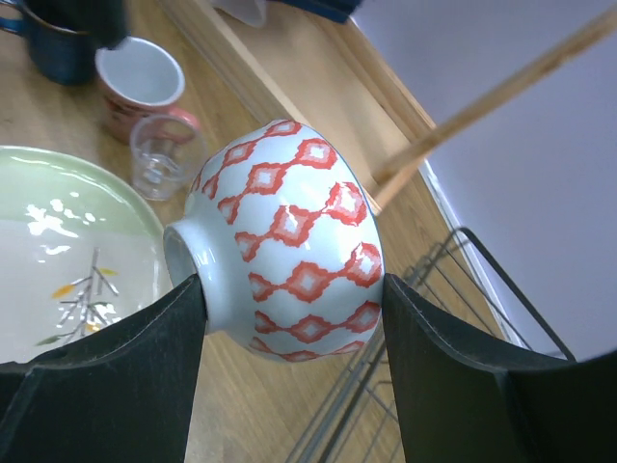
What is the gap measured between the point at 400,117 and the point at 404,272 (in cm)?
25.4

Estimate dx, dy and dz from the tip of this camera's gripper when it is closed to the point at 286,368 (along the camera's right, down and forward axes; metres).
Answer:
(-0.019, 0.122, 0.246)

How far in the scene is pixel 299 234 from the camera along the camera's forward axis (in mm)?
129

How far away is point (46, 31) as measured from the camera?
309 mm

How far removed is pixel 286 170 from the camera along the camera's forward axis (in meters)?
0.136

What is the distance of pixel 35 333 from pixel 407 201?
0.484 meters

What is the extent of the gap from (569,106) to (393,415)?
1.461 ft

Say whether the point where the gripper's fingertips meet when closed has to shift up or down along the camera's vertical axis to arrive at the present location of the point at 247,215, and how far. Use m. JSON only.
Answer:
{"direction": "up", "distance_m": 0.026}

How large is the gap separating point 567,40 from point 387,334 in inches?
14.05

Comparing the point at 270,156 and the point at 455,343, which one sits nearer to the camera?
the point at 455,343

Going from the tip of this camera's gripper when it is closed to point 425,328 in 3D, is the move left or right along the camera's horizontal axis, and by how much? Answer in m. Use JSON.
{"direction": "right", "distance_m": 0.034}

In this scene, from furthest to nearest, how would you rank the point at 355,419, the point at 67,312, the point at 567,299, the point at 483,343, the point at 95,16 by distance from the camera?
the point at 567,299 → the point at 355,419 → the point at 67,312 → the point at 95,16 → the point at 483,343

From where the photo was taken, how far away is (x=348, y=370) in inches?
17.03

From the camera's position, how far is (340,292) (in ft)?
0.440

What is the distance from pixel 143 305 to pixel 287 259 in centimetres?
21.6

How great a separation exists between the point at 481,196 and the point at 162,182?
477 mm

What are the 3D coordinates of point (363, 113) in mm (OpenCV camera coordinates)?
(83, -188, 591)

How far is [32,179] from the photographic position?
11.58 inches

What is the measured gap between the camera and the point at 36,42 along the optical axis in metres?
0.323

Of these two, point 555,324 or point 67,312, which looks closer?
point 67,312

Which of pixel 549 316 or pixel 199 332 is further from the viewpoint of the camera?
pixel 549 316

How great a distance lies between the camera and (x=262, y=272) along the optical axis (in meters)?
0.130

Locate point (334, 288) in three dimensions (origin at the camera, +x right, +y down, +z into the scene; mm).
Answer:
(8, 19, 133)

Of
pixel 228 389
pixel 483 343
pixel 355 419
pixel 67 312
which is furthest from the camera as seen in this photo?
pixel 355 419

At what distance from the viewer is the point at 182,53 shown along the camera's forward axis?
45.9 cm

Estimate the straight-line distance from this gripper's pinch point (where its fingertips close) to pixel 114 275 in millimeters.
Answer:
210

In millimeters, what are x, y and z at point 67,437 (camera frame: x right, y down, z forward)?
(-40, 34, 62)
